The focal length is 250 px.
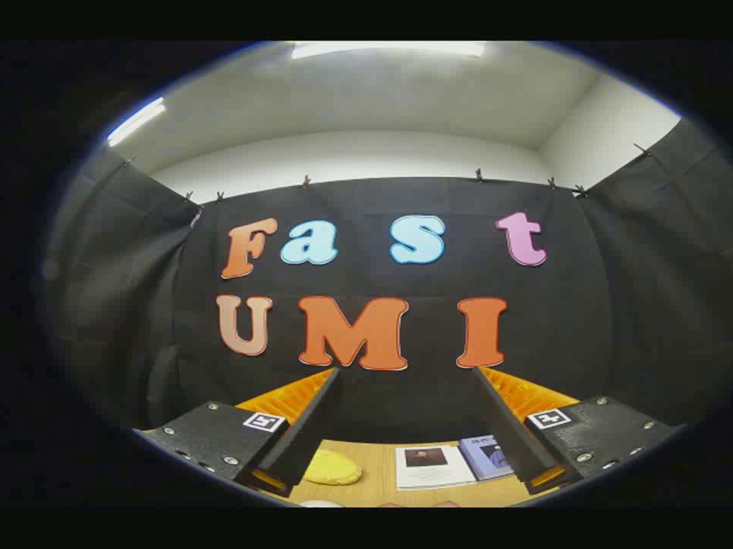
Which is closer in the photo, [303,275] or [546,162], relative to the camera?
[303,275]

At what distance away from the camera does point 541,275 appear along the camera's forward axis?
63.3 cm

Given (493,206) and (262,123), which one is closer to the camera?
(493,206)

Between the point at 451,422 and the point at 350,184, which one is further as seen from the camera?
the point at 350,184

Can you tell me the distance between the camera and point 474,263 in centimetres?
68.0

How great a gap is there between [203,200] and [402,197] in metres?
1.513

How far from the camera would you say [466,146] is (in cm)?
147.0

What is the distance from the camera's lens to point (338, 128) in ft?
5.017

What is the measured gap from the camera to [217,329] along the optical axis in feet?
2.483

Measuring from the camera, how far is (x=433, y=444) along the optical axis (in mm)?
563

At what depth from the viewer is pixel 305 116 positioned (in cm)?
140.2

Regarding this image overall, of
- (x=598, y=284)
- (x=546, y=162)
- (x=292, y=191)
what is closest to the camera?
(x=598, y=284)

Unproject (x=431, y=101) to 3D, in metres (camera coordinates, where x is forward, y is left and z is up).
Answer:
(1.234, -0.354, 1.339)

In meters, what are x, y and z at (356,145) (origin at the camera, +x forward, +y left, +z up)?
(1.499, 0.103, 1.010)

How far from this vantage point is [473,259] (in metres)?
0.684

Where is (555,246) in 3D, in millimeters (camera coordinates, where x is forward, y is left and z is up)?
(651, -615, 116)

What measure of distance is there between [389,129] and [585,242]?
1.540 meters

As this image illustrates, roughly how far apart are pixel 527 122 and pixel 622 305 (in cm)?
162.8

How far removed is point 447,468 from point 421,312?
0.523 metres

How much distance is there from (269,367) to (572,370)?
0.953 m

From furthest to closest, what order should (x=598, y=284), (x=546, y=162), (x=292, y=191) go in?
(x=546, y=162) → (x=292, y=191) → (x=598, y=284)

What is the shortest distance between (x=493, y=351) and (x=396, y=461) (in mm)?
462

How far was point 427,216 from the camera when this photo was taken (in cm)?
75.1
